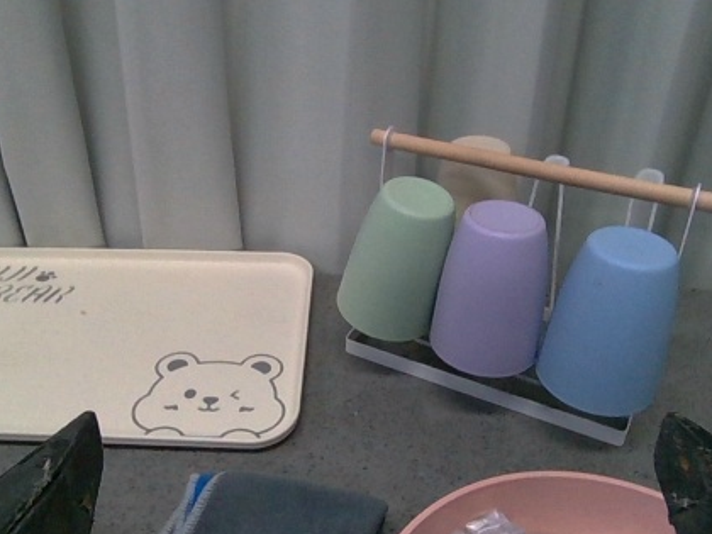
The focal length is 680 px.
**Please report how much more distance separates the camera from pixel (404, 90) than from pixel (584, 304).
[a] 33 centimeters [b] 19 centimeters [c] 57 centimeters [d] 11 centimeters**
b

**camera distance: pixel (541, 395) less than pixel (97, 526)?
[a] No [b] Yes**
a

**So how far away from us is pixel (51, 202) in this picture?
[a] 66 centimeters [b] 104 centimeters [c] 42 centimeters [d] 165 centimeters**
a

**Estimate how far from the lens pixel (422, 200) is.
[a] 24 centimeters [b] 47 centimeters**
b

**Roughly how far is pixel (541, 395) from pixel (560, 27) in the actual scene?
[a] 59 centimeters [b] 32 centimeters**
b

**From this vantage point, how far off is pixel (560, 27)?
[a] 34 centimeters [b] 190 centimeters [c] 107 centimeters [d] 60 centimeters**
d

